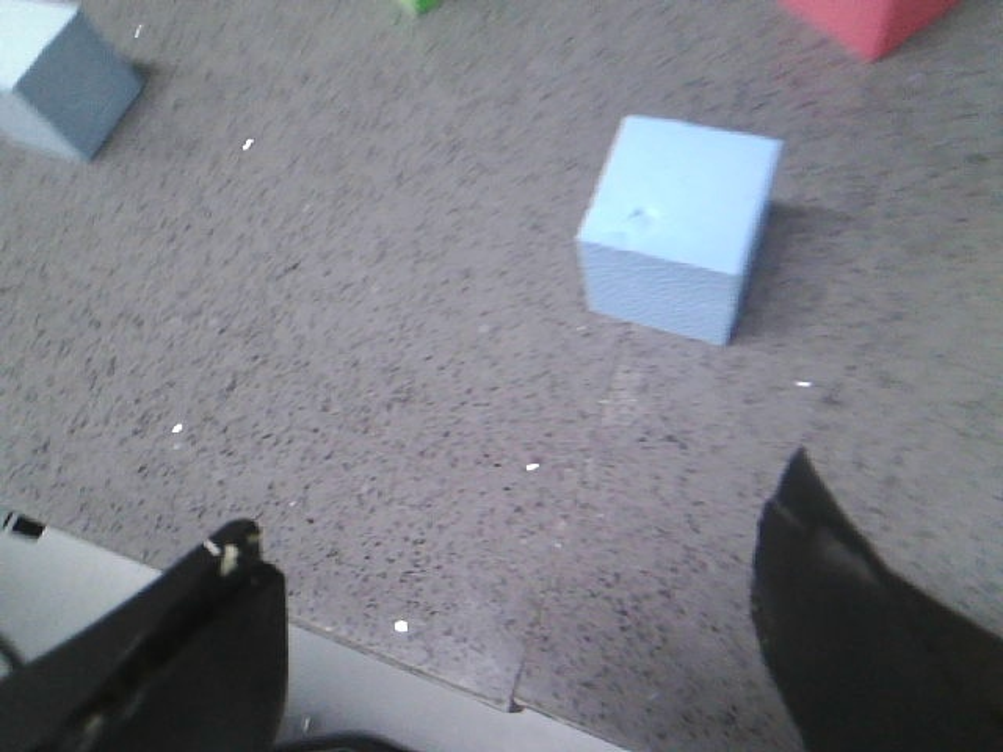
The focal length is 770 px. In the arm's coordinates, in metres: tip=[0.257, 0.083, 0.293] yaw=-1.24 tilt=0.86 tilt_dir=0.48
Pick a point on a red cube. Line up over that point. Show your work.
Red cube: pixel (872, 27)
Spot straight below the gripper: (610, 685)
Gap right in the picture ~ 0.144 m
Gap up in the picture ~ 0.273 m
Picture right, in the arm's axes = (cos(yaw), sin(yaw)) = (cos(-1.24), sin(-1.24)) = (0.325, -0.946)
Picture up, in the arm's axes = (-sin(yaw), cos(yaw)) = (0.946, 0.325)
Move = gap right * picture right + gap up * picture up = 0.144 * (0.325, -0.946) + 0.273 * (0.946, 0.325) = (0.305, -0.047) m
Goal = tip + move = (0.257, 0.083) + (0.305, -0.047) = (0.562, 0.036) m
Distance to move = sqrt(0.305**2 + (-0.047)**2) = 0.309 m
Lined up already (within 0.02 m)? 0.309 >= 0.02, so no
